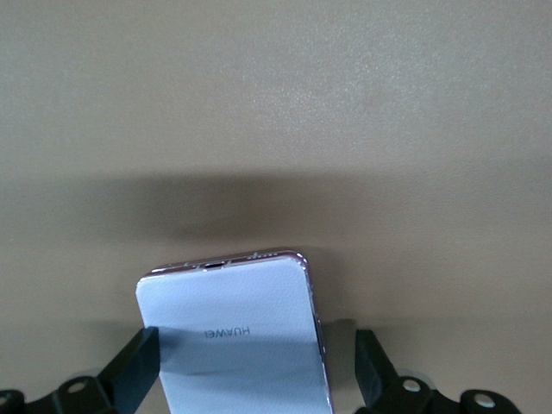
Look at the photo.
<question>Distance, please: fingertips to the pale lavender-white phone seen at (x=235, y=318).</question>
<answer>~1.3 in</answer>
